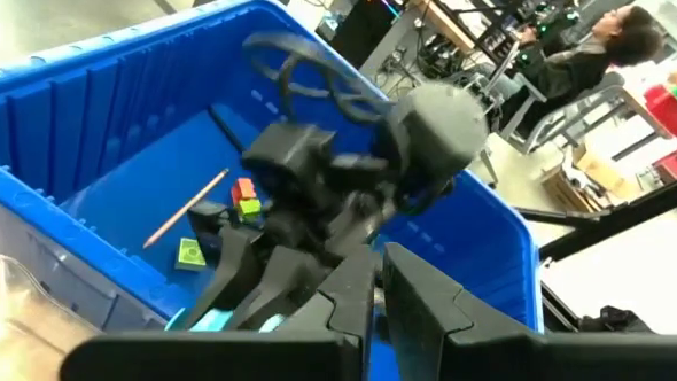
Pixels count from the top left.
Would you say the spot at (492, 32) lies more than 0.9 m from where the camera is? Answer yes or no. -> yes
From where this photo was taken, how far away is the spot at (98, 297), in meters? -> ~0.298 m
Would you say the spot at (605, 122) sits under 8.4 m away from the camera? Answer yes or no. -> yes
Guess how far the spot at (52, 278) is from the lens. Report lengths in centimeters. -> ~30.7 cm
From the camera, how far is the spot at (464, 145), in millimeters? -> ~233 mm
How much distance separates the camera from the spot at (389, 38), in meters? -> ~2.222 m
